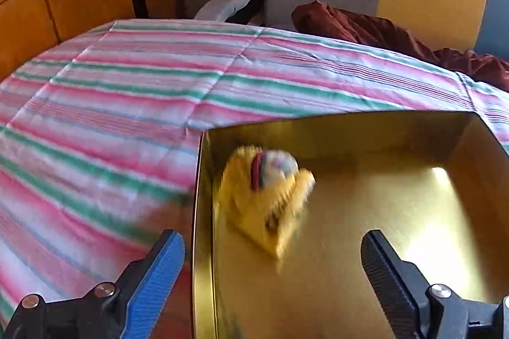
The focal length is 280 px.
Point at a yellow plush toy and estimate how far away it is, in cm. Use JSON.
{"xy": [263, 191], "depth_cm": 19.0}
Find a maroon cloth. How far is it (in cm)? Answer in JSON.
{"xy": [355, 30], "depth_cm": 48.5}
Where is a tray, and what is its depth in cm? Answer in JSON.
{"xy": [432, 179], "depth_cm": 24.6}
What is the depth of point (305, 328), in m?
0.166
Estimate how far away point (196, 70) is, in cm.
36.7
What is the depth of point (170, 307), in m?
0.173
